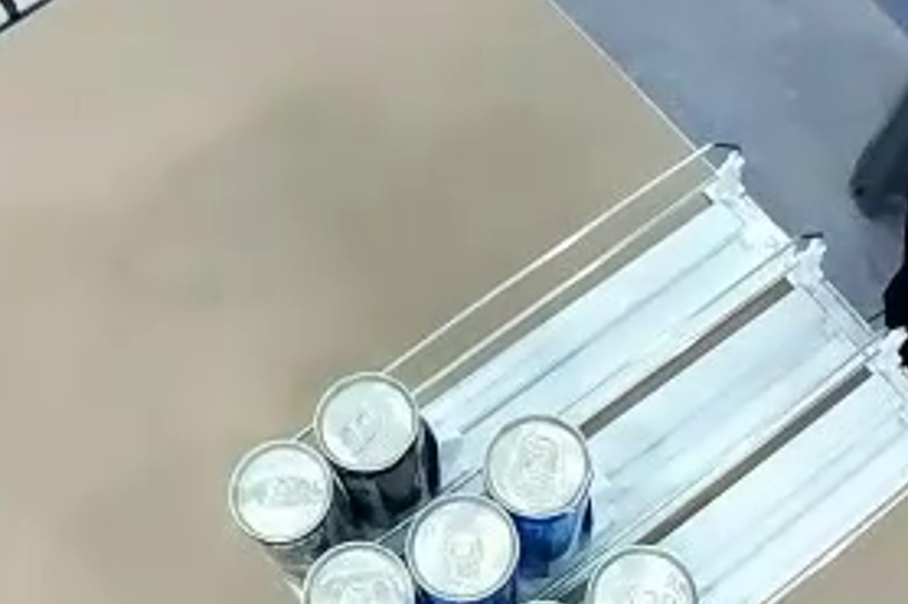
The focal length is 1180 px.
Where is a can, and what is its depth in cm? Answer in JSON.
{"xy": [465, 540], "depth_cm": 53.5}
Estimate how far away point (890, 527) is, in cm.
66.9
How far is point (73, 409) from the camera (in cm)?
72.2
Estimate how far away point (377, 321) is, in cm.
73.0
